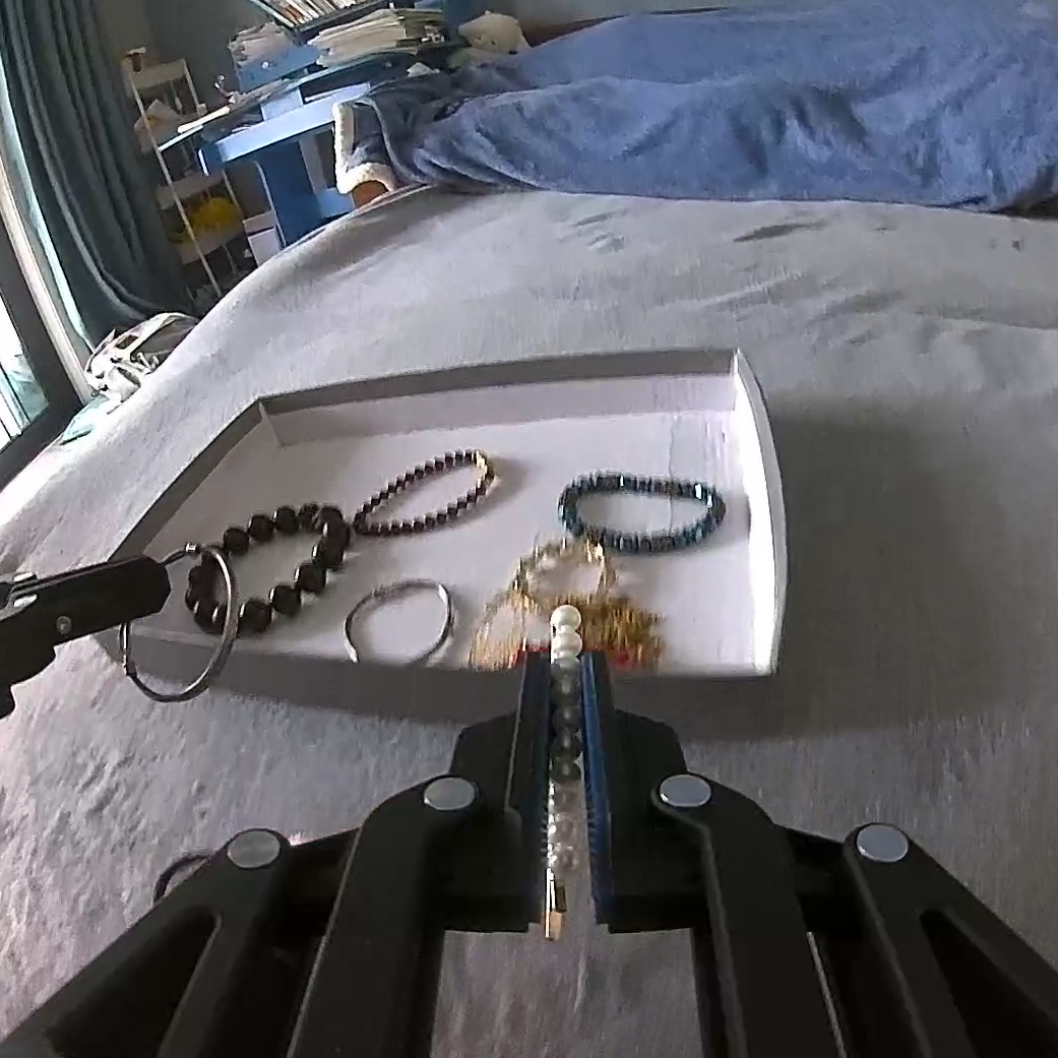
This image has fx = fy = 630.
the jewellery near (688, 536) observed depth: 24 cm
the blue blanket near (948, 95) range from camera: 62 cm
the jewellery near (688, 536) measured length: 7 cm
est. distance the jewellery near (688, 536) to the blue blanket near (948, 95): 89 cm
